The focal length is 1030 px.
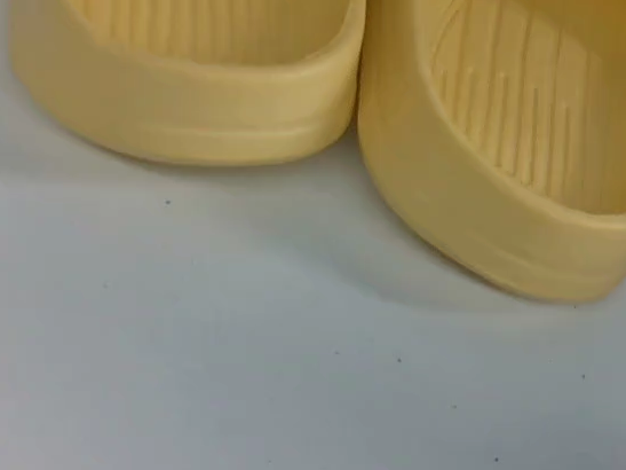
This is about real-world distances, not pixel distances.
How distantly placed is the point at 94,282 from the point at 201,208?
3.1cm

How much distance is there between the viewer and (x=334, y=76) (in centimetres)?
23.9

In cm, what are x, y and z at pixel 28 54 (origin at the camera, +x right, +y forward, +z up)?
(-6.3, 24.1, 4.1)

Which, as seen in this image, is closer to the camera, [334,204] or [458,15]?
[334,204]

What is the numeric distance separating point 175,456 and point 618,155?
13.7 centimetres

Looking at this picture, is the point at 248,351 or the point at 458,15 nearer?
the point at 248,351

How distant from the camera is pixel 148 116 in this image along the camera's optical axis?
22.3 cm

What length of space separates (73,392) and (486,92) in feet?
0.425

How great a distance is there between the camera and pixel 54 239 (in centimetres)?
22.8

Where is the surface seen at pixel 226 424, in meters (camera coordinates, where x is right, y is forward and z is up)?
(-0.017, 0.212, -0.038)

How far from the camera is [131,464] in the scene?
0.203m

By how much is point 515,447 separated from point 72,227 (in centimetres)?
10.7

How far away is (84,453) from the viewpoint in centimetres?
20.2

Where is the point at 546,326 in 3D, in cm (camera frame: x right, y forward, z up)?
(5.7, 24.9, -2.2)

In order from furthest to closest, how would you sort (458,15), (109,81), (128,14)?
(458,15)
(128,14)
(109,81)

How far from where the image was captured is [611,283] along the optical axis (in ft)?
0.808

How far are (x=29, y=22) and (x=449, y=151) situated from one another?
98 mm

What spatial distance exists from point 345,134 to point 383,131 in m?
0.025

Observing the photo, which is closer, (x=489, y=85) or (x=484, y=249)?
(x=484, y=249)

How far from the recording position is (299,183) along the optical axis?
25.5 cm

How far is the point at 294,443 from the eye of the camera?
0.701 feet

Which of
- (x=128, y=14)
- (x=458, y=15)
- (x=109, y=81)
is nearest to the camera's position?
(x=109, y=81)

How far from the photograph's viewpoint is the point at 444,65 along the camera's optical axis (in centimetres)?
27.1
